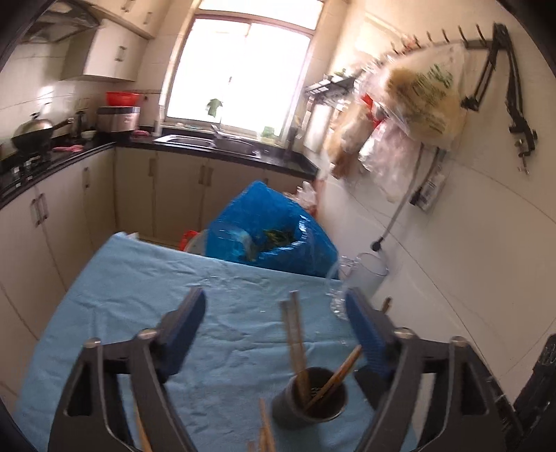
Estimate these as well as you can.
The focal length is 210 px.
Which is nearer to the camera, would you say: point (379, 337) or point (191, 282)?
point (379, 337)
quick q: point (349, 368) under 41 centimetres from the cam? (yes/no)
yes
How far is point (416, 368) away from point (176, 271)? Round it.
48 centimetres
